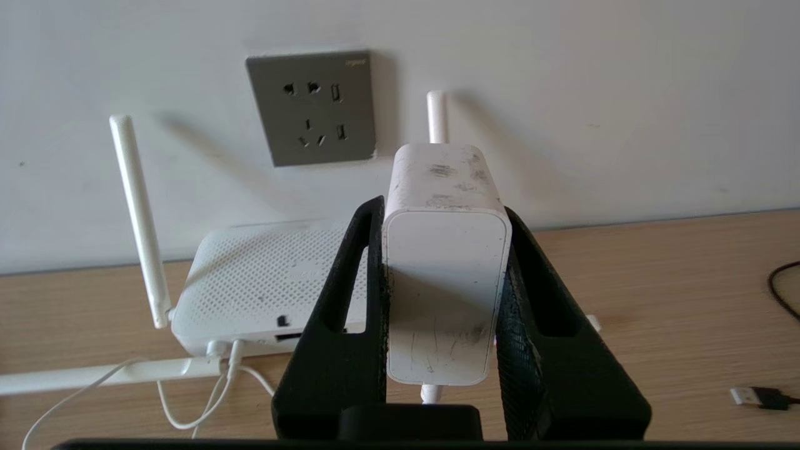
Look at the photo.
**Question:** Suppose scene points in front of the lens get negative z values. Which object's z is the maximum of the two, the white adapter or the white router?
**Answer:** the white adapter

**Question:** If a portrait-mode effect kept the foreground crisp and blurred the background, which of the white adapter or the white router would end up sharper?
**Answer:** the white adapter

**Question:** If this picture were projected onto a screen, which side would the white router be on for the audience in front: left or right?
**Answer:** left

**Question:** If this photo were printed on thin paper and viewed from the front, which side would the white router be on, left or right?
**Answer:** left

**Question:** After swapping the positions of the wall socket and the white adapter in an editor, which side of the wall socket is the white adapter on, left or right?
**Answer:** left

